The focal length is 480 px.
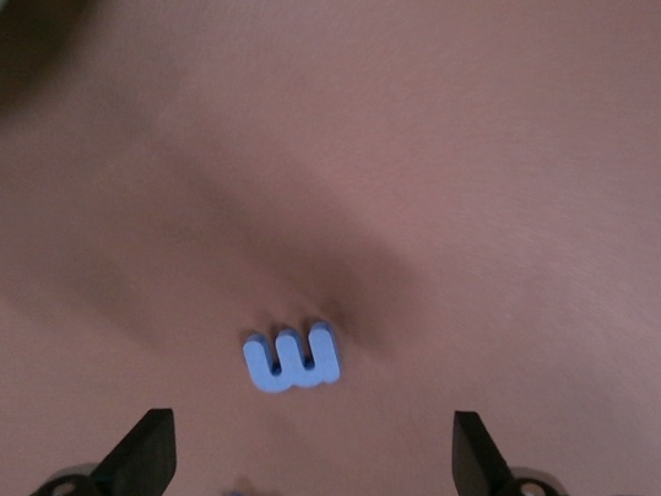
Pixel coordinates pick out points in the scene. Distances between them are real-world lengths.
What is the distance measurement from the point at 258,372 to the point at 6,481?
0.138 metres

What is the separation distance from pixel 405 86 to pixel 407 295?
7.9 cm

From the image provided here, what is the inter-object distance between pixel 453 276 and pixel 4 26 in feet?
0.612

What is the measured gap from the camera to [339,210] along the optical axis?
0.182m

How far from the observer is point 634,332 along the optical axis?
0.612ft

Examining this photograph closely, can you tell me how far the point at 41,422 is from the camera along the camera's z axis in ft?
0.698

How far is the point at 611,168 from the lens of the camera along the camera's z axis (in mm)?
172

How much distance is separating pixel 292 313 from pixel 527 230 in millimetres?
98

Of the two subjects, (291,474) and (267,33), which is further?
(291,474)

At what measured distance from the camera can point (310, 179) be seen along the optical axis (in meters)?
0.180

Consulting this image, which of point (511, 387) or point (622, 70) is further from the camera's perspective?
point (511, 387)

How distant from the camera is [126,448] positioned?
124 millimetres

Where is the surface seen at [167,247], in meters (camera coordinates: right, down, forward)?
(-0.064, 0.000, 0.189)

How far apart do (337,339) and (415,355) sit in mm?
33

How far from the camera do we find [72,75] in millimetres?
175

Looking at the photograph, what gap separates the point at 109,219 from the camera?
7.40 inches

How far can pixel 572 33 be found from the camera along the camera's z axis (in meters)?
0.162

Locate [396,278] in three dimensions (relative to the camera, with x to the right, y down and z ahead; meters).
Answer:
(0.026, 0.012, 0.187)

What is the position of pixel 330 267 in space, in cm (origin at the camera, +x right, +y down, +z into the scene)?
(0.0, 0.8, 18.8)

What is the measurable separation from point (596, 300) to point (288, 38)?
0.503ft

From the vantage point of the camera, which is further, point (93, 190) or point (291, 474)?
point (291, 474)

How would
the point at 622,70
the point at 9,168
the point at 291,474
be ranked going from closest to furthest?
the point at 622,70 → the point at 9,168 → the point at 291,474

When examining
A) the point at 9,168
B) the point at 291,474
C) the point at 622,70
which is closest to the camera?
the point at 622,70
